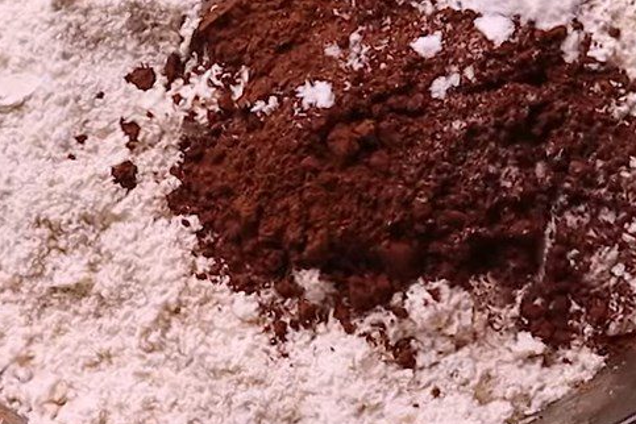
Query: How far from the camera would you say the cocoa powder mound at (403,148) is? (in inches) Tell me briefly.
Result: Depth: 11.3 inches.
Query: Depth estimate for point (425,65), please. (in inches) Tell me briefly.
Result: Roughly 11.4 inches.
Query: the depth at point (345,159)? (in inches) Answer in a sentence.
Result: The camera is 11.3 inches from point (345,159).
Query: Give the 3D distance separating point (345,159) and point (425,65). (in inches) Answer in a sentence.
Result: The distance is about 0.8 inches.
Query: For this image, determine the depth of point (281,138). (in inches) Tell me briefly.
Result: 11.3 inches.
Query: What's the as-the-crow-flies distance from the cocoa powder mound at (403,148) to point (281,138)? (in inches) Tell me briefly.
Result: Just about 0.8 inches.
